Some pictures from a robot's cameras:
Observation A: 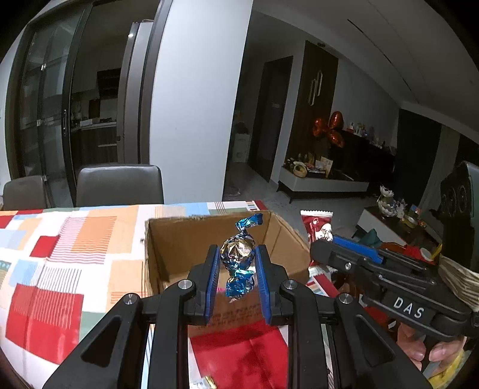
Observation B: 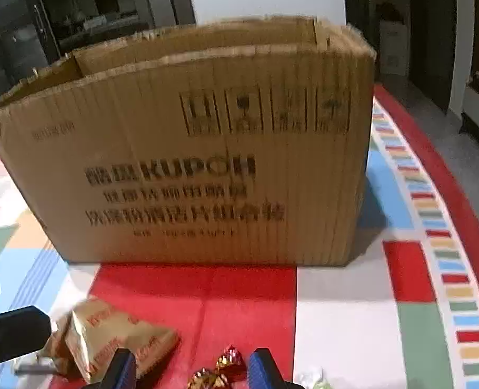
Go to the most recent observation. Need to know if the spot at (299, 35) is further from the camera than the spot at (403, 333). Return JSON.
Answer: {"answer": true}
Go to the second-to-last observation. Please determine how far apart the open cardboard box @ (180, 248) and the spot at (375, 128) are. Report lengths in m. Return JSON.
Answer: {"answer_m": 4.12}
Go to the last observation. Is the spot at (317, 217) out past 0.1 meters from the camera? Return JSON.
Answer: {"answer": true}
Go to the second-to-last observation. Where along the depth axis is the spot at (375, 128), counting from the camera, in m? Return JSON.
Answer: {"answer_m": 2.73}
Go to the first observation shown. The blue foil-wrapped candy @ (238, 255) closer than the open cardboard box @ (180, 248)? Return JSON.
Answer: {"answer": true}
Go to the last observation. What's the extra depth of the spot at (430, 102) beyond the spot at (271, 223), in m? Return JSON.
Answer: {"answer_m": 2.28}
